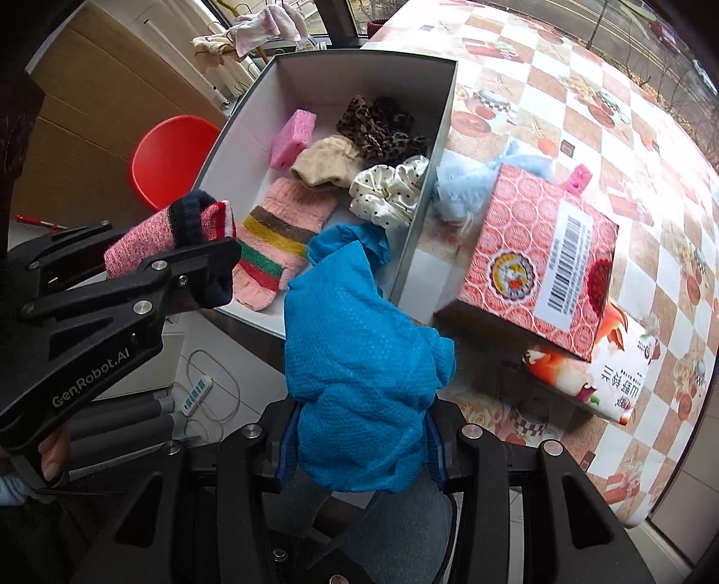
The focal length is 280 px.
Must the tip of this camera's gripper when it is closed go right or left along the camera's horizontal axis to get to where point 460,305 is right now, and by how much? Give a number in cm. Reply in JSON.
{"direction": "right", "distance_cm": 4.6}

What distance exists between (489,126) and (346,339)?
33.0 centimetres

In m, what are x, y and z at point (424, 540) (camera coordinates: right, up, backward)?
(0.074, -0.277, -0.236)

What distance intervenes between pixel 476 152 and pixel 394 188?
12.8cm

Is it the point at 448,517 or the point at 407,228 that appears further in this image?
the point at 448,517

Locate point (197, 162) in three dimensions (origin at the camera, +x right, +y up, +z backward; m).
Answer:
(-0.430, 0.377, -0.557)

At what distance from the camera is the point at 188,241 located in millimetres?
104

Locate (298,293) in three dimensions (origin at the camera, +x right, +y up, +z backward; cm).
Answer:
(-2.1, 0.4, -8.9)

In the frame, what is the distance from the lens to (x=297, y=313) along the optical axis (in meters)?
0.08

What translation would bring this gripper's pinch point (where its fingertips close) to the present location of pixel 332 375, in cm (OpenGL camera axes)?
(-0.9, 1.9, 6.0)

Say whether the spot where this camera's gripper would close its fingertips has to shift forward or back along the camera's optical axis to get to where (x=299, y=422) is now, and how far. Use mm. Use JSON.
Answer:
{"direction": "back", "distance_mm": 51}

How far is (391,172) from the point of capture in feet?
0.81

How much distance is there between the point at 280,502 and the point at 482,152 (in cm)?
46.8

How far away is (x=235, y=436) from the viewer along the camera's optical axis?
0.07 m

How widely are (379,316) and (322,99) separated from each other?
349 mm

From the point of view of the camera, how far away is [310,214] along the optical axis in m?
0.26

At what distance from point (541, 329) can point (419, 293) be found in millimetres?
162

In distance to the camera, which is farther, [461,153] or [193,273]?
[461,153]

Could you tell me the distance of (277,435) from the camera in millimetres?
76

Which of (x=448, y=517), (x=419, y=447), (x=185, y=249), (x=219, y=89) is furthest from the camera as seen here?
(x=219, y=89)

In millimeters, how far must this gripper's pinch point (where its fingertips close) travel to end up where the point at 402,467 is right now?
57

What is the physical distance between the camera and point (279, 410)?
8.8 cm

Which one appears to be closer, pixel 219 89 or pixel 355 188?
pixel 355 188

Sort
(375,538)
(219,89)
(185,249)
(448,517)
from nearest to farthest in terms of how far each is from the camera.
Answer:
(185,249) → (375,538) → (448,517) → (219,89)

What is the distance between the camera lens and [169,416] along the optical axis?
2.887 ft

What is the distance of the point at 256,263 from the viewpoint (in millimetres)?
270

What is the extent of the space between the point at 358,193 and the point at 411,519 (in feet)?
1.24
